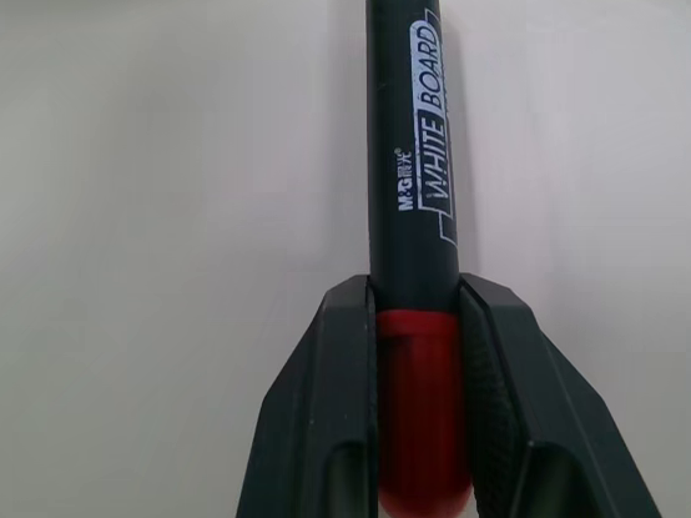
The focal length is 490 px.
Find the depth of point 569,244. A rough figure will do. Approx. 108 millimeters.
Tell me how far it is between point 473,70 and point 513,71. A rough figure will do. Approx. 10 millimeters.
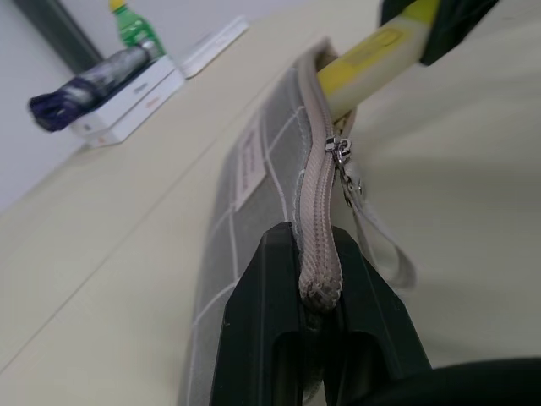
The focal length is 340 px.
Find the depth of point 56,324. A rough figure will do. Approx. 232 millimeters.
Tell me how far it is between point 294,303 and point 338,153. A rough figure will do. Approx. 49 millimeters.
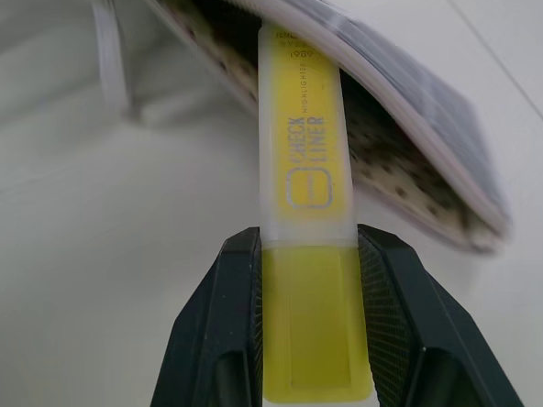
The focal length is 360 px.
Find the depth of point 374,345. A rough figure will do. Approx. 74 millimeters.
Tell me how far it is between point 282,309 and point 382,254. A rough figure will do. Approx. 26 millimeters.
